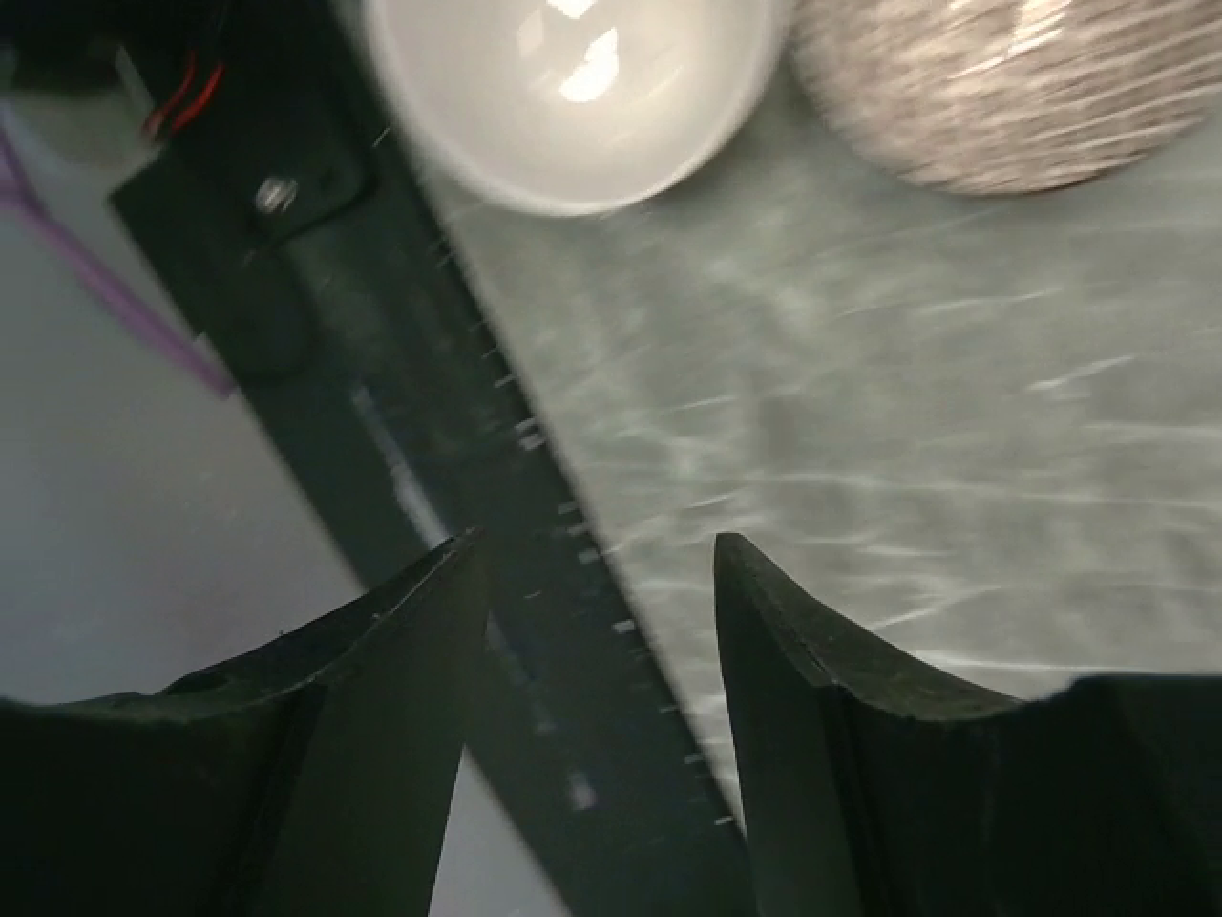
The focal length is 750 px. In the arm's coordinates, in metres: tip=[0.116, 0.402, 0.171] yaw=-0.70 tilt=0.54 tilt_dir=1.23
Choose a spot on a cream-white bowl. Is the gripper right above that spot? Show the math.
Cream-white bowl: pixel (562, 106)
Where the gripper would land: (703, 357)
Error right in the picture ≈ -0.050 m
Error up in the picture ≈ 0.090 m
Picture right, in the arm's axes = (cos(yaw), sin(yaw)) = (cos(-0.70), sin(-0.70)) = (0.765, -0.644)
Picture up, in the arm's axes = (-sin(yaw), cos(yaw)) = (0.644, 0.765)
Move = error right × picture right + error up × picture up = -0.050 × (0.765, -0.644) + 0.090 × (0.644, 0.765) = (0.020, 0.101) m
Goal = tip + move = (0.116, 0.402) + (0.020, 0.101) = (0.136, 0.503) m
Distance to move = √(0.020² + 0.101²) = 0.103 m
Lined up (within 0.02 m)? 0.103 ≥ 0.02, so no
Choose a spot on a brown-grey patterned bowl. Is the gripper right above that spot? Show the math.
Brown-grey patterned bowl: pixel (974, 96)
Where the gripper would land: (703, 357)
Error right in the picture ≈ 0.078 m
Error up in the picture ≈ 0.089 m
Picture right, in the arm's axes = (cos(yaw), sin(yaw)) = (cos(-0.70), sin(-0.70)) = (0.765, -0.644)
Picture up, in the arm's axes = (-sin(yaw), cos(yaw)) = (0.644, 0.765)
Move = error right × picture right + error up × picture up = 0.078 × (0.765, -0.644) + 0.089 × (0.644, 0.765) = (0.117, 0.018) m
Goal = tip + move = (0.116, 0.402) + (0.117, 0.018) = (0.233, 0.420) m
Distance to move = √(0.117² + 0.018²) = 0.118 m
Lined up (within 0.02 m)? 0.118 ≥ 0.02, so no
